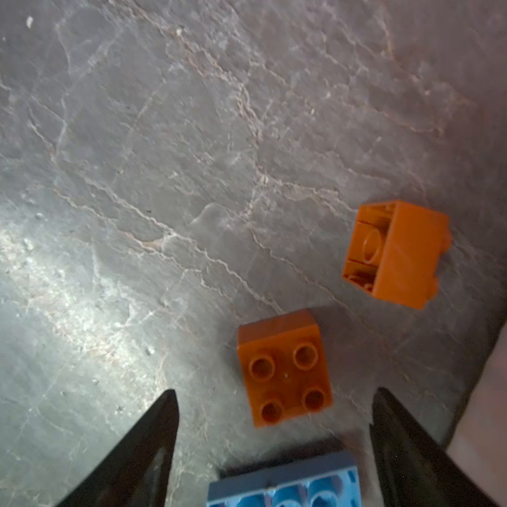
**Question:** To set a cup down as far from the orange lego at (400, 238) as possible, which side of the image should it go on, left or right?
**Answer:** left

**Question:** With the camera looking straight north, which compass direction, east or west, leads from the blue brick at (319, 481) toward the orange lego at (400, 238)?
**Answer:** east

